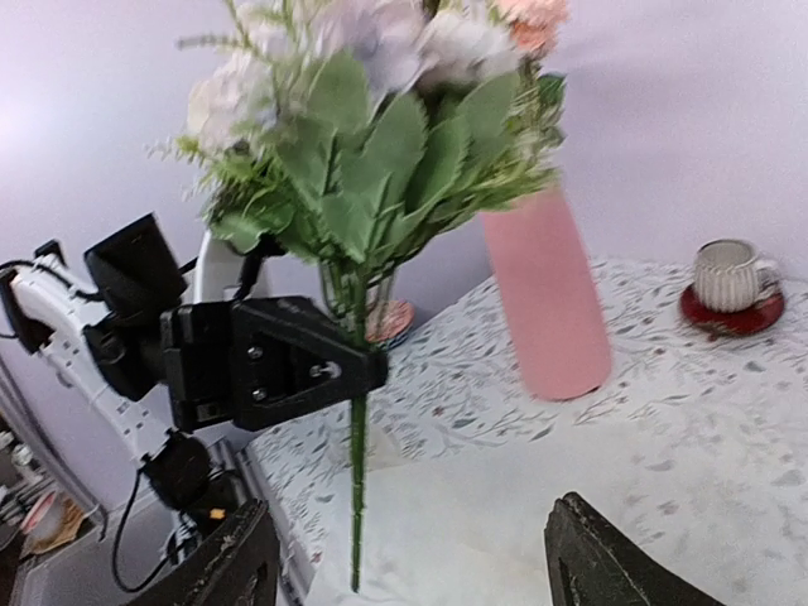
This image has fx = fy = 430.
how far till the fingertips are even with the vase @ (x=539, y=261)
0.330 m
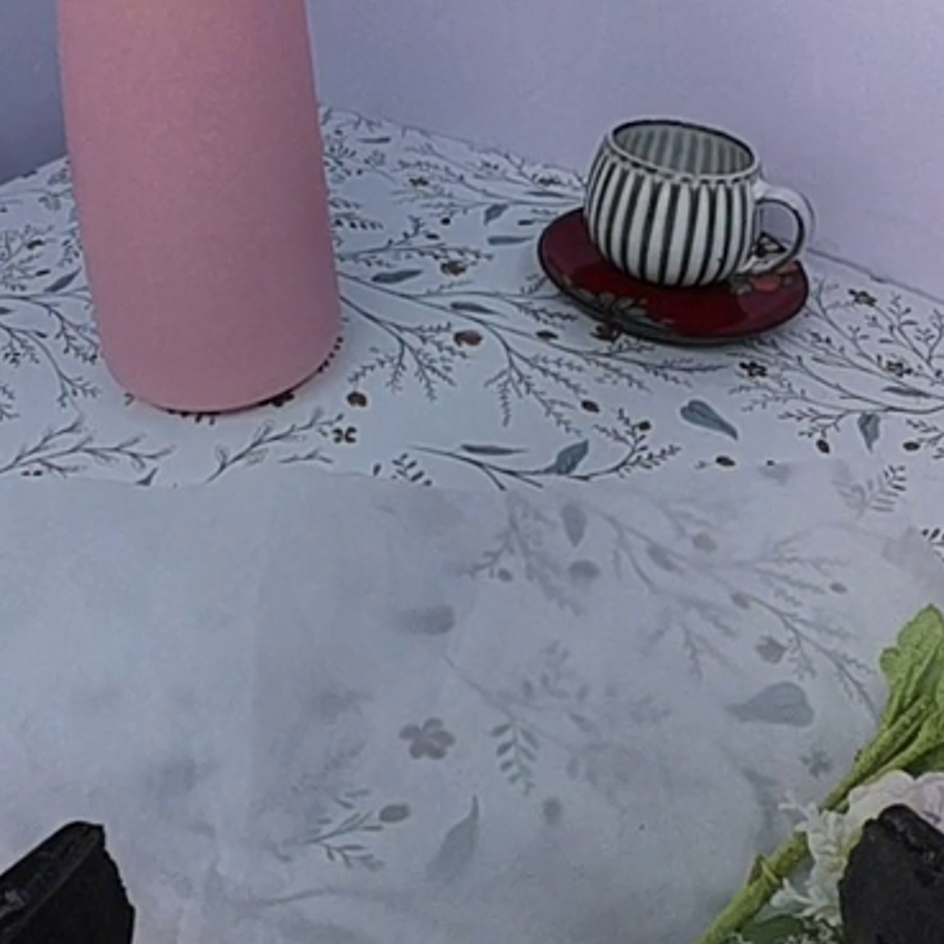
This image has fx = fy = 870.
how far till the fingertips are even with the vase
0.263 m
